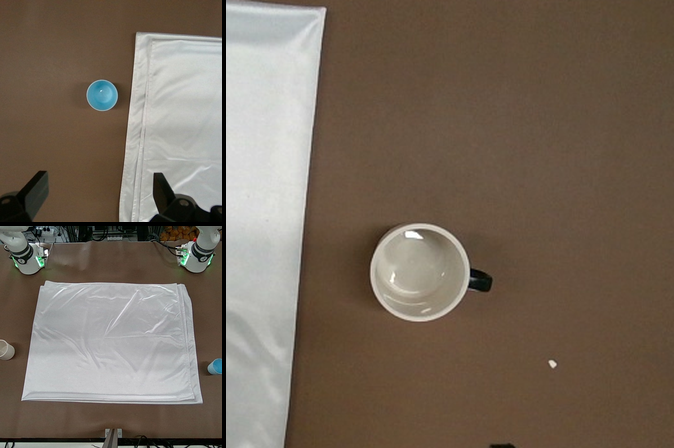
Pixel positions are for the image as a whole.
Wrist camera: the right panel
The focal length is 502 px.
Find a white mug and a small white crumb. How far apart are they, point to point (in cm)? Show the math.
White mug: at (417, 273), depth ≈ 55.9 cm
Small white crumb: at (553, 364), depth ≈ 57.9 cm
Gap in the image plane ≈ 19.2 cm
Depth gap = 57.9 - 55.9 = 2.0 cm
Total distance = √(gap in the image plane² + depth gap²) = √(19.2² + 2.0²) = 19.3 cm
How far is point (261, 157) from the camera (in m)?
0.541
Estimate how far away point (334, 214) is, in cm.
55.2
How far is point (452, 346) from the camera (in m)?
0.576
